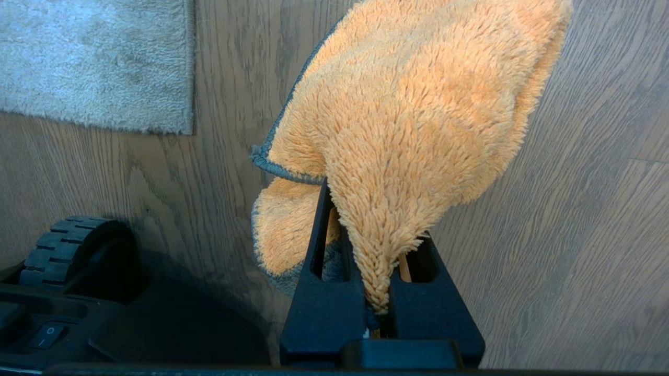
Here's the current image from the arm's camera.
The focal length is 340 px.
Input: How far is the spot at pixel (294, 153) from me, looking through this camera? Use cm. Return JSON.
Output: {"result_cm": 13.3}
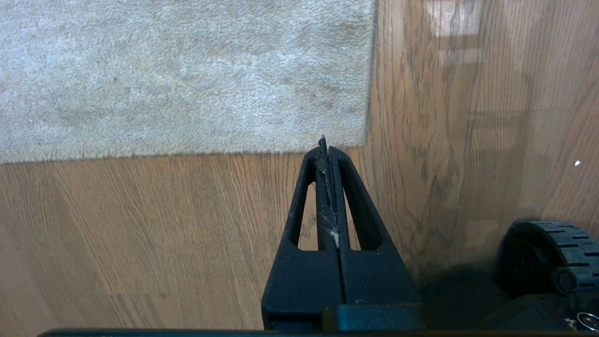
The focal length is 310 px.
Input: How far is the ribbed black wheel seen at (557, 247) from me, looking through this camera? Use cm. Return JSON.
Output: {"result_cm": 39.0}
